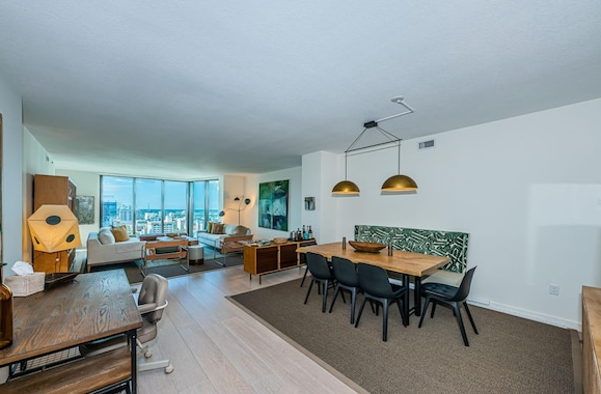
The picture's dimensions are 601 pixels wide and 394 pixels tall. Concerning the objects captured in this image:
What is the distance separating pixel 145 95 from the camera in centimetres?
269

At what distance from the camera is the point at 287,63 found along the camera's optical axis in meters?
2.08

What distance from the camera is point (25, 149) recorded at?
3.76 meters

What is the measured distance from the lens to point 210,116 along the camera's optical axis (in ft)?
10.9

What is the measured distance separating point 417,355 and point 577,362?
1447mm

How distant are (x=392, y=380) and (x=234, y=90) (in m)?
3.11

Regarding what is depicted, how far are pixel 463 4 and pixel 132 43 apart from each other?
7.39ft

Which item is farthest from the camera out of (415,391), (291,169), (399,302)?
(291,169)

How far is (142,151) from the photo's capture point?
5.40 metres

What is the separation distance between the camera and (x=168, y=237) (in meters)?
6.60

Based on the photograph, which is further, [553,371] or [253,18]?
[553,371]

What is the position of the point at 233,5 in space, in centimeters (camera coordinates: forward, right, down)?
(148, -41, -115)

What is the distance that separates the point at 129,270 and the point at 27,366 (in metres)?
3.53

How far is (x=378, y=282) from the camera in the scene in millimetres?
2688

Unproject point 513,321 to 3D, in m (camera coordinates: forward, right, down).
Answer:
(2.99, 2.68, 1.58)

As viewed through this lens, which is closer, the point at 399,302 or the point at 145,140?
the point at 399,302

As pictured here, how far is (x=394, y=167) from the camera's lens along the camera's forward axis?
4.56 metres

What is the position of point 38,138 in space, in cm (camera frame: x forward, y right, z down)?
(448, -480, -107)

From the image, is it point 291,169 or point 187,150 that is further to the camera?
point 291,169

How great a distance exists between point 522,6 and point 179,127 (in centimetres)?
393

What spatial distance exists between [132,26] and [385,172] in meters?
4.19

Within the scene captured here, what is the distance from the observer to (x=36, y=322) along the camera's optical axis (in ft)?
4.64

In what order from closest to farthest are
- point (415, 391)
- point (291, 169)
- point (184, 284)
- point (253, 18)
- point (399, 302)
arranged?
point (253, 18)
point (415, 391)
point (399, 302)
point (184, 284)
point (291, 169)
